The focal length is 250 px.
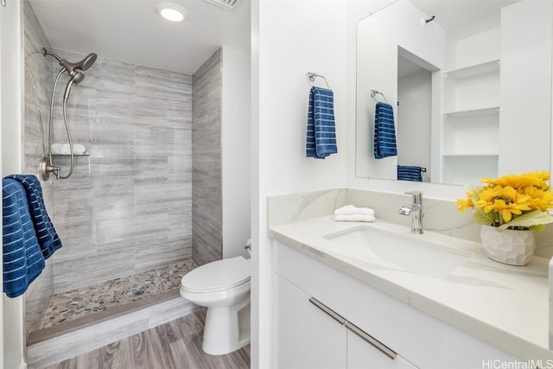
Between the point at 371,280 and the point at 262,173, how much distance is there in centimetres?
65

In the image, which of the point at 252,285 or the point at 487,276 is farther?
the point at 252,285

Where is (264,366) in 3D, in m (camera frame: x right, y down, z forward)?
(-0.06, 0.89, 1.20)

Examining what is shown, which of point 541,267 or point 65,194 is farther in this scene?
point 65,194

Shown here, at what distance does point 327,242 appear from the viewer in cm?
99

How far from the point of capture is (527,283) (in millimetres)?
647

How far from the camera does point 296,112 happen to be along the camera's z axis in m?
1.26

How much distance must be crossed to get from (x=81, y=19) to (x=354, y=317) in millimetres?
2438

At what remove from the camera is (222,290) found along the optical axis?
151 cm

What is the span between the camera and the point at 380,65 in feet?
4.38

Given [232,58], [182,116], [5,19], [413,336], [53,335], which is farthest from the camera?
[182,116]

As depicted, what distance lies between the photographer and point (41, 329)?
1.60 metres

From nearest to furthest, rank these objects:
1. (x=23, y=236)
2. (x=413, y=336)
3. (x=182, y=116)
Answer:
(x=413, y=336) → (x=23, y=236) → (x=182, y=116)

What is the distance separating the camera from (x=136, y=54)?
2.25 metres

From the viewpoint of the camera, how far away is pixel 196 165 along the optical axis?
2.67 metres

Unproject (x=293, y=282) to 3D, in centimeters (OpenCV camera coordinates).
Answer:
(7, 42, 107)

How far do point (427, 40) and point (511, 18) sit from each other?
0.30 m

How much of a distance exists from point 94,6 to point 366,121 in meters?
1.85

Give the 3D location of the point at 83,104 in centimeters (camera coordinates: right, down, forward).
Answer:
(-175, -73, 223)

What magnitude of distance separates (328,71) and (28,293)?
2216 mm

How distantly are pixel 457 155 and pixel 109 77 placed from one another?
281 cm

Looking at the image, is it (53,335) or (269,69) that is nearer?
(269,69)

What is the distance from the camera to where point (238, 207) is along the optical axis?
7.45 feet
